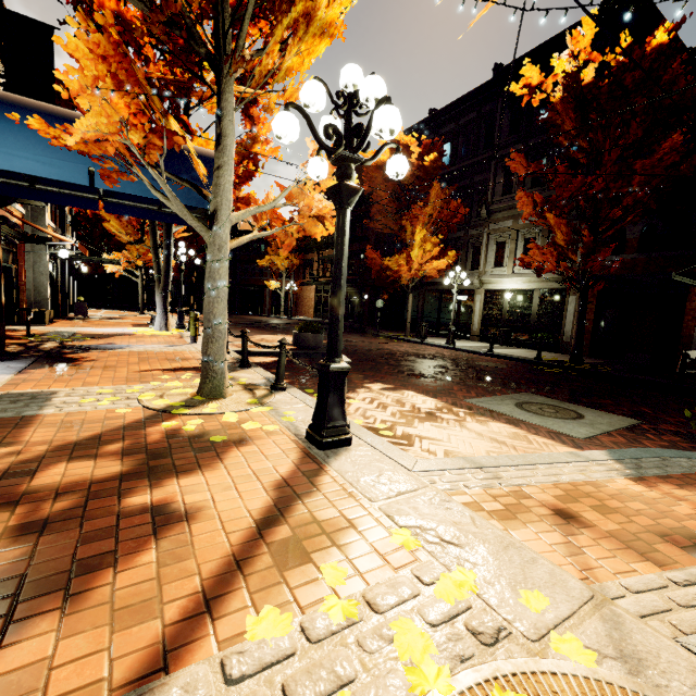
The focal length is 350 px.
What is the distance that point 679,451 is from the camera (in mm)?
4137

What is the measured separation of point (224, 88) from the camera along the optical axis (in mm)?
4758

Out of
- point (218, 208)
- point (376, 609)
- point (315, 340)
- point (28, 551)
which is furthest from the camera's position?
point (315, 340)

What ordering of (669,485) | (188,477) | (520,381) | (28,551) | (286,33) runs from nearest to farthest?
(28,551)
(188,477)
(669,485)
(286,33)
(520,381)

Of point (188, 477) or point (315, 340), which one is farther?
point (315, 340)

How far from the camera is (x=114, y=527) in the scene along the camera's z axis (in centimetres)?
218

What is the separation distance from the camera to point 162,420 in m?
4.10

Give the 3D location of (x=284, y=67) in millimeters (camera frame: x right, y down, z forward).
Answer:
(-939, -4133, 5137)

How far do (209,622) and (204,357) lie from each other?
3.86 m

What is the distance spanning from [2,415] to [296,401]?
3311 millimetres

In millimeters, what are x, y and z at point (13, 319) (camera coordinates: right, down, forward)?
(-12124, -1045, 12617)

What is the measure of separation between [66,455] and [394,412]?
4.00 meters

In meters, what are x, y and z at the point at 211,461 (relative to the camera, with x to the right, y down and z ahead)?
(-1.23, 1.02, 3.13)

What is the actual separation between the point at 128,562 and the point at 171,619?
51cm

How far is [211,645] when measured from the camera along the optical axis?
1.48 meters

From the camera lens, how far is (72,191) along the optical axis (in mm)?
6508

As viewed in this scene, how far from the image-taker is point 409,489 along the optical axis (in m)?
2.84

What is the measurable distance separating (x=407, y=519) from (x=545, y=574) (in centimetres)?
85

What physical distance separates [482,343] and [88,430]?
1858 cm

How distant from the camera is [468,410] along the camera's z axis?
5871 millimetres

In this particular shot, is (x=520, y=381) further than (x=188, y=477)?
Yes

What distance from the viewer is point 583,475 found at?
3.33 m

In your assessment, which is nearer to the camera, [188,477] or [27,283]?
[188,477]
